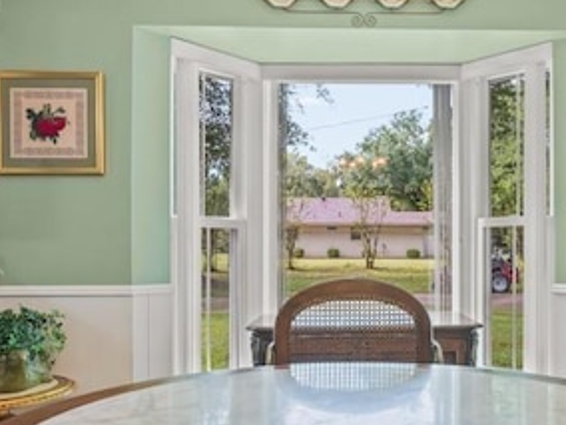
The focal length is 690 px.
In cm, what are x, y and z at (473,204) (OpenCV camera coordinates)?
(101, -4, 359)

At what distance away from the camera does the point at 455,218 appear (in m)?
3.66

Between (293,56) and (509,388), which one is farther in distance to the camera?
(293,56)

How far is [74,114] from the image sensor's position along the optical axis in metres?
3.35

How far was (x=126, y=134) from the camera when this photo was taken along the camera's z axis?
332 centimetres

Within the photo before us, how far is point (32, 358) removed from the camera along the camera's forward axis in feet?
9.61

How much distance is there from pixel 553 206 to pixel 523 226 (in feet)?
0.63

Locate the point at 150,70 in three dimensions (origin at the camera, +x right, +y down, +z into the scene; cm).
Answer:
(-61, -66, 343)

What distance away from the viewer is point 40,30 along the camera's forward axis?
3.38 metres

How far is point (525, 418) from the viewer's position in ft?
3.44

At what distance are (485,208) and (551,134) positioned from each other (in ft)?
1.68

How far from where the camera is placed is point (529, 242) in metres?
3.34

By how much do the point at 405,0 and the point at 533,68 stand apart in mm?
740

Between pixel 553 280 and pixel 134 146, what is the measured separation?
2.08m

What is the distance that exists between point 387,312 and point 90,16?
2.14 meters

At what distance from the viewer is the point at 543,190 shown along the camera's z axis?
3.32 m

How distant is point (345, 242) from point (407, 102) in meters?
0.84

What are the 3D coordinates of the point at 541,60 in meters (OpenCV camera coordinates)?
(1.28, -0.75, 3.33)

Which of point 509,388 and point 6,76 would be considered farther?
point 6,76

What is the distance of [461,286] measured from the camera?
3.63 metres

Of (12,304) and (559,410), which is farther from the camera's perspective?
(12,304)
